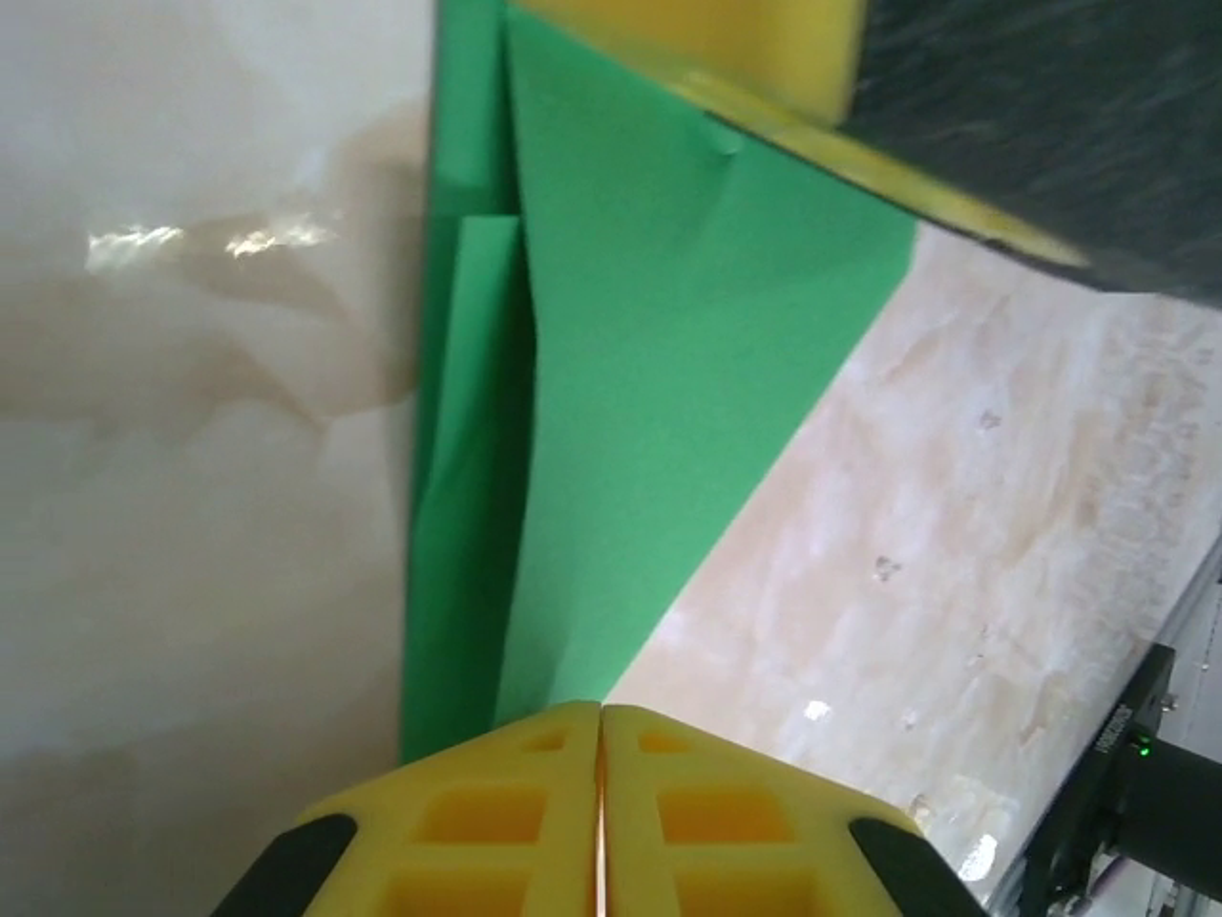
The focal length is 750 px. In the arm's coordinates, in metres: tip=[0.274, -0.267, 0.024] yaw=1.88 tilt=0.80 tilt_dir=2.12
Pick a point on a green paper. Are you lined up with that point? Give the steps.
Green paper: at (711, 276)
Going straight down, the gripper lands at: (550, 704)
Error right in the image ≈ 0.029 m
Error up in the image ≈ 0.055 m
Image right, in the arm's axes = (cos(yaw), sin(yaw)) = (cos(1.88), sin(1.88)) = (-0.304, 0.953)
Image up, in the arm's axes = (-sin(yaw), cos(yaw)) = (-0.953, -0.304)
Move = error right · image right + error up · image up = 0.029 · (-0.304, 0.953) + 0.055 · (-0.953, -0.304) = (-0.061, 0.011) m
Target = tip + move = (0.274, -0.267) + (-0.061, 0.011) = (0.213, -0.256) m
Distance to move = √((-0.061)² + 0.011²) = 0.062 m
Lined up (within 0.02 m)? 0.062 ≥ 0.02, so no
